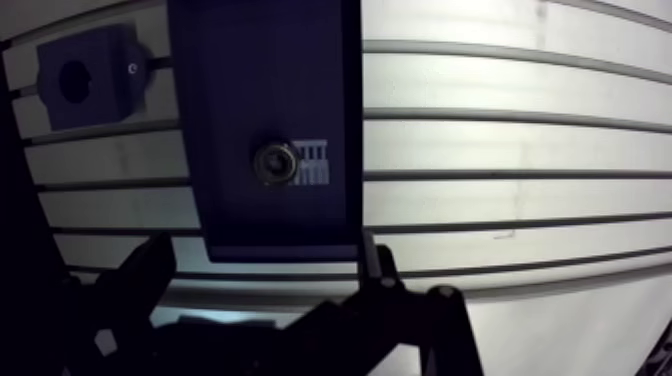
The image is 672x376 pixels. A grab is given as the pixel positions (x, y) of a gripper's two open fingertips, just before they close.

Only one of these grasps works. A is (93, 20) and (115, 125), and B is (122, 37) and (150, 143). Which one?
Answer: A

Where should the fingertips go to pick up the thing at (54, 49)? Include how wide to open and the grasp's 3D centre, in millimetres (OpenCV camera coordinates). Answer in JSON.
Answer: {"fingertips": [[90, 21], [107, 127]], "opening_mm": 90, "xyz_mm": [-187, -99, 253]}

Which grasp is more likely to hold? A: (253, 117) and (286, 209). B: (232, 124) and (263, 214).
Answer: A

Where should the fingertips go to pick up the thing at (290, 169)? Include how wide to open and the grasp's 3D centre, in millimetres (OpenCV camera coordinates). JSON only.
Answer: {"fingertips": [[244, 147], [311, 175]], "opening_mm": 55, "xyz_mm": [-40, -27, 284]}

